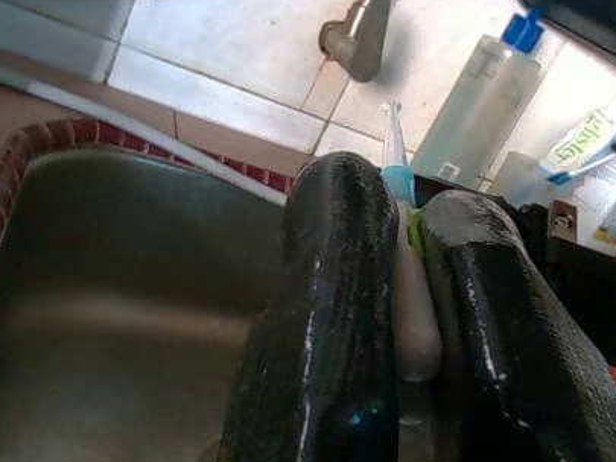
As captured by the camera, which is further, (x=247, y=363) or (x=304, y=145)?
(x=304, y=145)

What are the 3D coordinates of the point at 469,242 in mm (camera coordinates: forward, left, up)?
(75, -20, -1)

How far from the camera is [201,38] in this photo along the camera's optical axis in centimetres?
48.9

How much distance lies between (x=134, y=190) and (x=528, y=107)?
0.403 meters

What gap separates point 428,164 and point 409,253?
482 mm

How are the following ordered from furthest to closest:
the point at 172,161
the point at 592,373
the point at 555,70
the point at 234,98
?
1. the point at 555,70
2. the point at 234,98
3. the point at 172,161
4. the point at 592,373

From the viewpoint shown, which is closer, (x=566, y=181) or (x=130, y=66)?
(x=130, y=66)

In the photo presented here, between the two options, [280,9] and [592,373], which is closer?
[592,373]

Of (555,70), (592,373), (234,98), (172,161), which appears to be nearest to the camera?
(592,373)

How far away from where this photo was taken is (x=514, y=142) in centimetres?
62.9

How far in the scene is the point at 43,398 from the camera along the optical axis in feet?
1.367

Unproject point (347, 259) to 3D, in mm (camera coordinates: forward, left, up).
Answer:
(71, -5, -3)

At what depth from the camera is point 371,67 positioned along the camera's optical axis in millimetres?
466

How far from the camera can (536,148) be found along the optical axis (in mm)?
637

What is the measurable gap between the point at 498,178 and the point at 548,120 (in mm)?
93

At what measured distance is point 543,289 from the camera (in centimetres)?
7.0

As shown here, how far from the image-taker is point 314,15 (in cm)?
50.2

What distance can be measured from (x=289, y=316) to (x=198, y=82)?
47.1 centimetres

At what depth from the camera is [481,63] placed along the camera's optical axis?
1.697 feet

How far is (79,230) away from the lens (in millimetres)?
431

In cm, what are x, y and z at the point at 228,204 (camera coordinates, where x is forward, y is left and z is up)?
(46.8, 5.9, 2.1)

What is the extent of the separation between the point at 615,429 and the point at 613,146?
1.845 ft

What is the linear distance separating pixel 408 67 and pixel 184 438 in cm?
36.1
